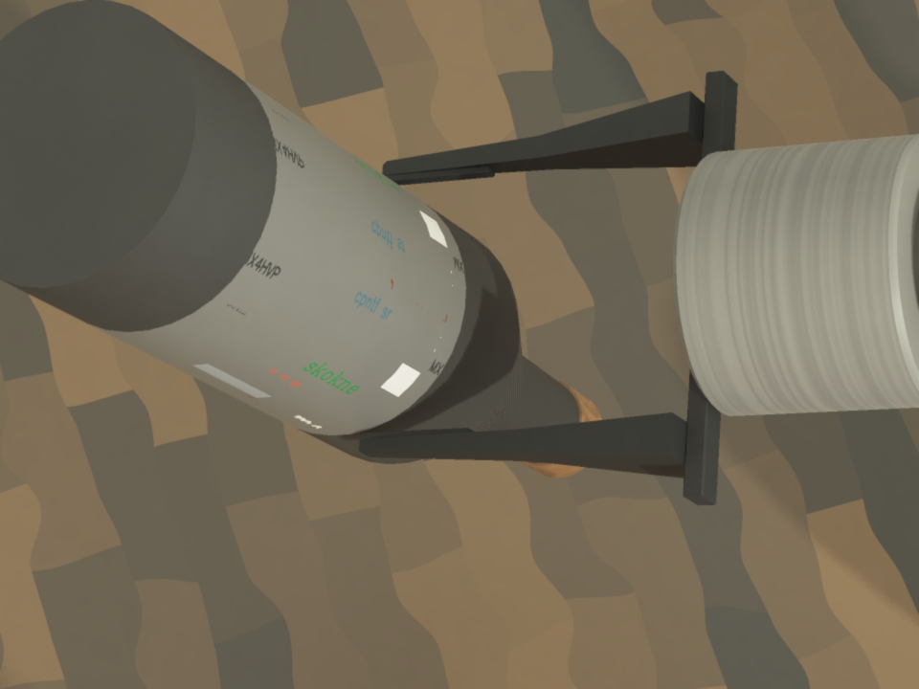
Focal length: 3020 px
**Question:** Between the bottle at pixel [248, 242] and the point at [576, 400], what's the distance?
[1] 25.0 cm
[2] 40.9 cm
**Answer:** [1] 25.0 cm

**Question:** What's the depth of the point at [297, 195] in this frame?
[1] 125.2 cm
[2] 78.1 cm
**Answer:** [2] 78.1 cm

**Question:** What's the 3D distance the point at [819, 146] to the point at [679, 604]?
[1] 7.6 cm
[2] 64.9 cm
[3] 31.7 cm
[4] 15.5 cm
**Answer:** [3] 31.7 cm

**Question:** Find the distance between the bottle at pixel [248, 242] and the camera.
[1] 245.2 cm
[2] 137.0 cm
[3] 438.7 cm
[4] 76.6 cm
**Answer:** [4] 76.6 cm

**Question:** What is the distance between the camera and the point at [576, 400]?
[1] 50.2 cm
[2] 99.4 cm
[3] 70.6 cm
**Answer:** [2] 99.4 cm

